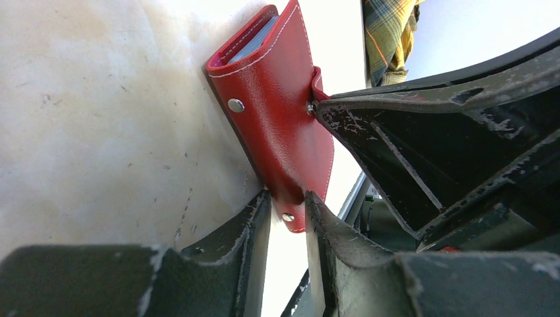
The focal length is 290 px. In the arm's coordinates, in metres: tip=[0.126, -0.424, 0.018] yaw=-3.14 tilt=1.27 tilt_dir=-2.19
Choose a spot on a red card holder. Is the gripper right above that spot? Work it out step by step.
Red card holder: pixel (267, 85)
Going straight down, the gripper lands at: (284, 195)
Gap right in the image ≈ -0.034 m
Gap up in the image ≈ 0.048 m
Image right, in the arm's axes = (cos(yaw), sin(yaw)) = (cos(-3.14), sin(-3.14)) = (-1.000, -0.002)
Image up, in the arm's axes = (-sin(yaw), cos(yaw)) = (0.002, -1.000)
Move = gap right × image right + gap up × image up = -0.034 × (-1.000, -0.002) + 0.048 × (0.002, -1.000) = (0.034, -0.048) m
New position = tip + move = (0.126, -0.424) + (0.034, -0.048) = (0.160, -0.472) m
Length of the move = √(0.034² + (-0.048)²) = 0.059 m
Lined up (within 0.02 m)? 0.059 ≥ 0.02, so no
